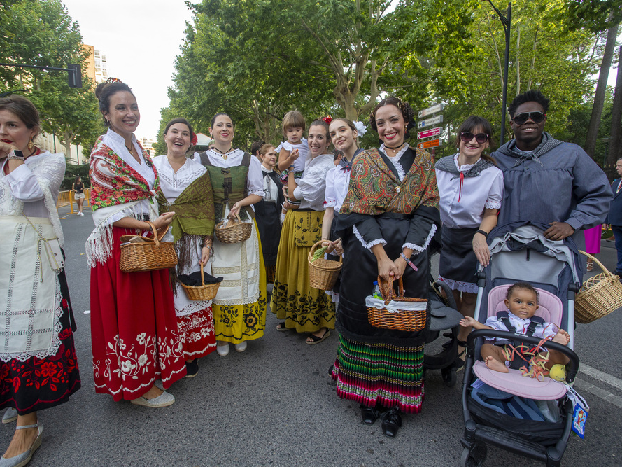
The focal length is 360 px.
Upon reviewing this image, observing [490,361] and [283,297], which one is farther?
[283,297]

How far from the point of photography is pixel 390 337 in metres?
2.39

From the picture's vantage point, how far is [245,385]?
2.99m

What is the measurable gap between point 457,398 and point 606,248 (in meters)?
9.55

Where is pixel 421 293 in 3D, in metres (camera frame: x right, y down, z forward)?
(0.72, 0.39, 2.36)

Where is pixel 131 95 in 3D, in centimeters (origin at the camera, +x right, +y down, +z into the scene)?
(-129, -99, 259)

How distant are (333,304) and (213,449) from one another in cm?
188

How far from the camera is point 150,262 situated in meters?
2.32

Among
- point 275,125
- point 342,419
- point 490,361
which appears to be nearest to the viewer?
point 490,361

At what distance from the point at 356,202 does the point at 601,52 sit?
94.7ft

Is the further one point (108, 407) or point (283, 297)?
point (283, 297)

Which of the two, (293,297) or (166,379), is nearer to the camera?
(166,379)

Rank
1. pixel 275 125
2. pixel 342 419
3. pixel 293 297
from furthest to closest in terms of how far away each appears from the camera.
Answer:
pixel 275 125 > pixel 293 297 > pixel 342 419

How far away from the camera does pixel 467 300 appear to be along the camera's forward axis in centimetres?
319

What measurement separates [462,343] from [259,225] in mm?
2722

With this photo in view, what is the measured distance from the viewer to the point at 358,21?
1119 centimetres

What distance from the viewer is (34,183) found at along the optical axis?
2.17m

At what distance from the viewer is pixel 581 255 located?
2.69m

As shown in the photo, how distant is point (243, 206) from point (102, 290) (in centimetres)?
139

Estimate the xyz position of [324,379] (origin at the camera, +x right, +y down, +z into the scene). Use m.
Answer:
(0.12, 1.24, 3.07)

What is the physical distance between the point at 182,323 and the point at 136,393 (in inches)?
25.1

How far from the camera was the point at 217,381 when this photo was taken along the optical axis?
3.07 meters

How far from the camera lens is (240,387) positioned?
296cm
